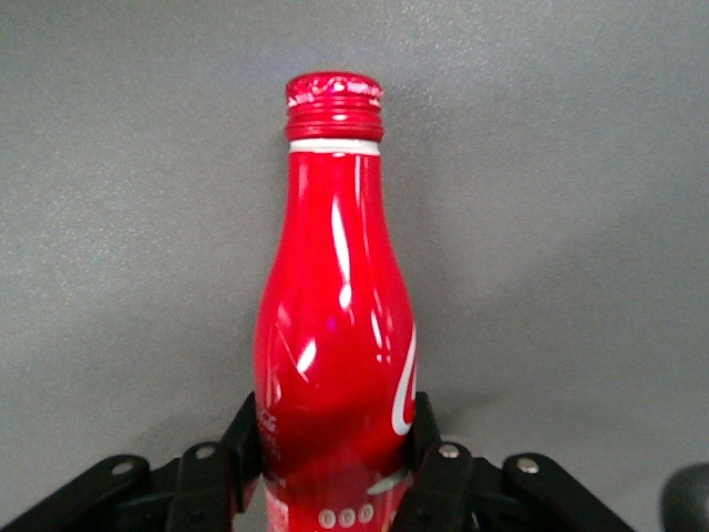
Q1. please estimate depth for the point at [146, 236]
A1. I'd say 14.9 cm.

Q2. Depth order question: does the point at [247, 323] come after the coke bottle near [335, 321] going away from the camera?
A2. yep

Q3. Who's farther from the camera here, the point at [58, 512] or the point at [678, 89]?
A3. The point at [678, 89].

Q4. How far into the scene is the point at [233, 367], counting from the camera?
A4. It's 15.9 cm away.

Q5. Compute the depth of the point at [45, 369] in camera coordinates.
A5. 15.6 cm from the camera.

